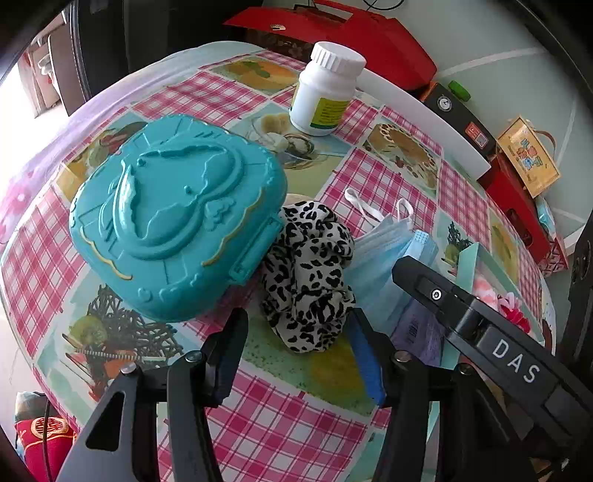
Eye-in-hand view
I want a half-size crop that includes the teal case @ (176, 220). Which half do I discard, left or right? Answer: right
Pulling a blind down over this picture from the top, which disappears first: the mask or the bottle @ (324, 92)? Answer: the bottle
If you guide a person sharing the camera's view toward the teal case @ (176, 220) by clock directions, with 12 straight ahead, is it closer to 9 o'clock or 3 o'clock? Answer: 9 o'clock
